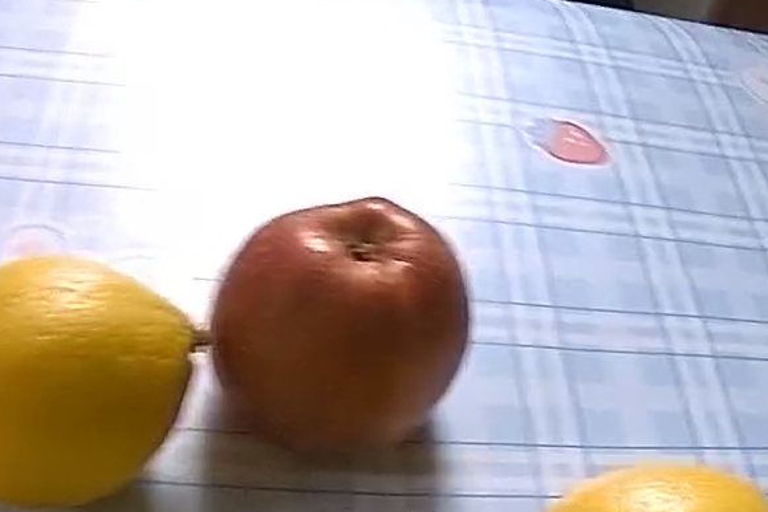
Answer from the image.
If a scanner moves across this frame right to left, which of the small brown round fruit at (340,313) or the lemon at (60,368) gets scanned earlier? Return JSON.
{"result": "the small brown round fruit"}
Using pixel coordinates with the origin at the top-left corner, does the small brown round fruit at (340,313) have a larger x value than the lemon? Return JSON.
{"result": "yes"}
